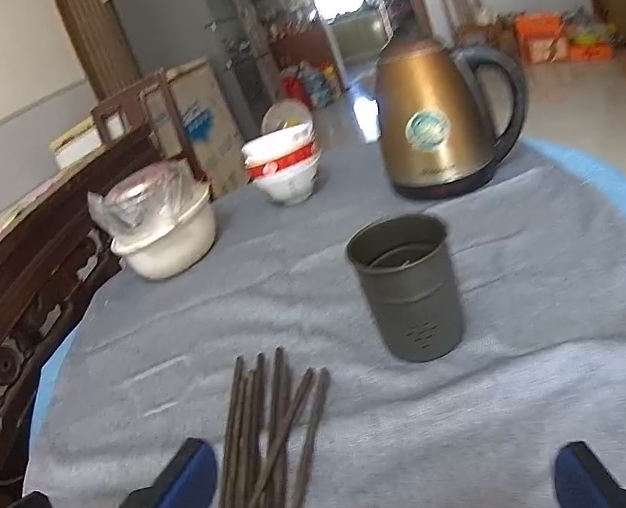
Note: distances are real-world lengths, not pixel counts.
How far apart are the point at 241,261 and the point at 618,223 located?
50.0 cm

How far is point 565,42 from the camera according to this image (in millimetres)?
3545

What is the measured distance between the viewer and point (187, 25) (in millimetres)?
2716

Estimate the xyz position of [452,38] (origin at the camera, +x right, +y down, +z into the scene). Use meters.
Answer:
(1.342, -2.277, 4.119)

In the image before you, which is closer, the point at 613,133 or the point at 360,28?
the point at 613,133

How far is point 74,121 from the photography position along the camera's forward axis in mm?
2241

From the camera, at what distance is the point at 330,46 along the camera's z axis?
4.354 m

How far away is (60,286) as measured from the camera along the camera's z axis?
0.717 metres

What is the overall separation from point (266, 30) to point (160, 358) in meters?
4.585

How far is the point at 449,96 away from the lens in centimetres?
52.7

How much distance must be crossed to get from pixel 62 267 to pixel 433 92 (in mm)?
678

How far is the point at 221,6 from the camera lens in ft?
9.778

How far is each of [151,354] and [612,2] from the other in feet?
17.039

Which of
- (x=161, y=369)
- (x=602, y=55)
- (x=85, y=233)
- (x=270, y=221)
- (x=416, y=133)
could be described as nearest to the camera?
(x=161, y=369)

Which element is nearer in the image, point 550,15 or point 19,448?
point 19,448

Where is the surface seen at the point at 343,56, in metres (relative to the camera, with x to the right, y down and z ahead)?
(0.267, -2.202, 4.643)

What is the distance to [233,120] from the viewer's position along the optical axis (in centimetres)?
290.9
